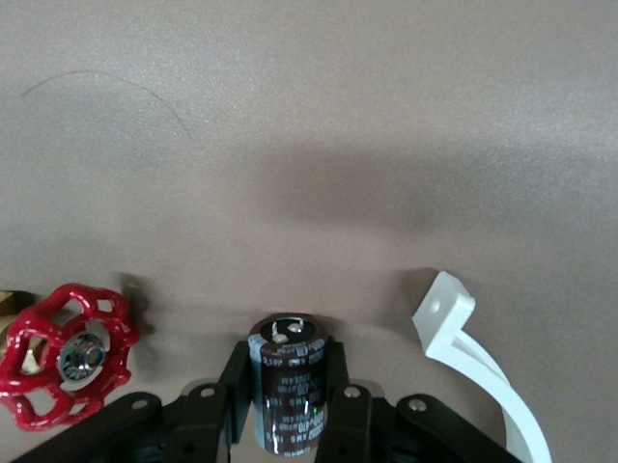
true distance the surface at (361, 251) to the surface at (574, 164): 8.6 centimetres
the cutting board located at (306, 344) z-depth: Not in view
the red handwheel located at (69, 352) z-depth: 12.9 centimetres
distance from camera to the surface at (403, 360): 16.2 centimetres
